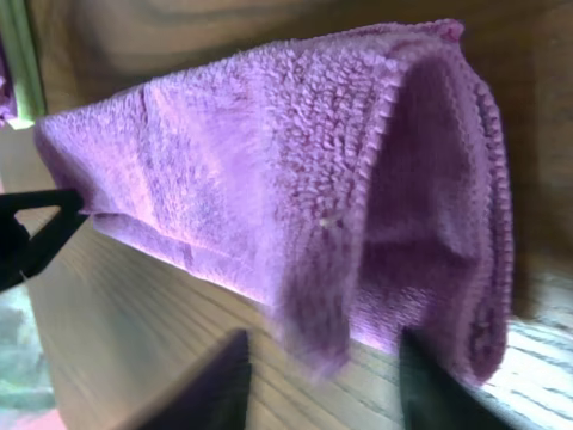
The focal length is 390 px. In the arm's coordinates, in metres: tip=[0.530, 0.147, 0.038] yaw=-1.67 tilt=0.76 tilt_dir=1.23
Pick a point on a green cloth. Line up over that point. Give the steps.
Green cloth: pixel (10, 31)
Going straight down, the gripper lands at: (384, 312)
Offset right in the image ≈ -0.429 m
Offset up in the image ≈ 0.128 m
Image right, in the arm's axes = (cos(yaw), sin(yaw)) = (cos(-1.67), sin(-1.67)) = (-0.099, -0.995)
Image up, in the arm's axes = (-sin(yaw), cos(yaw)) = (0.995, -0.099)
Move = offset right × image right + offset up × image up = -0.429 × (-0.099, -0.995) + 0.128 × (0.995, -0.099) = (0.170, 0.414) m
New position = tip + move = (0.530, 0.147) + (0.170, 0.414) = (0.700, 0.561) m
Distance to move = √(0.170² + 0.414²) = 0.448 m
Lined up already (within 0.02 m)? 0.448 ≥ 0.02, so no
